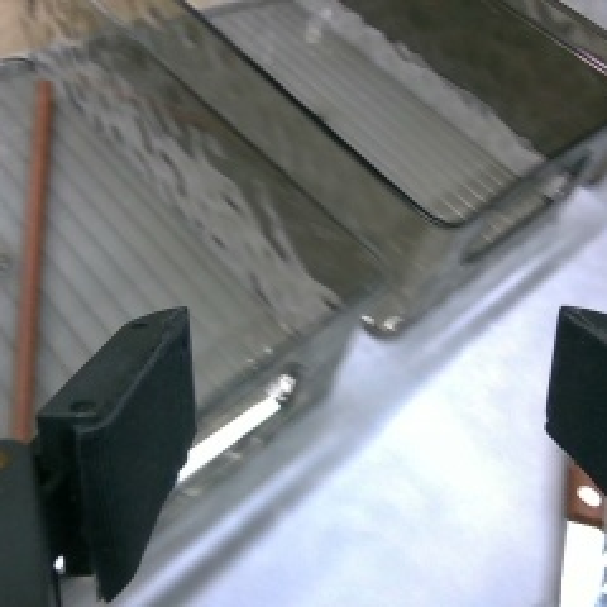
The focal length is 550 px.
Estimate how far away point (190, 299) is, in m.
0.232
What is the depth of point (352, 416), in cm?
21.8
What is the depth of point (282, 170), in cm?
18.2
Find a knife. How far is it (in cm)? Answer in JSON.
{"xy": [582, 499], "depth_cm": 20.6}
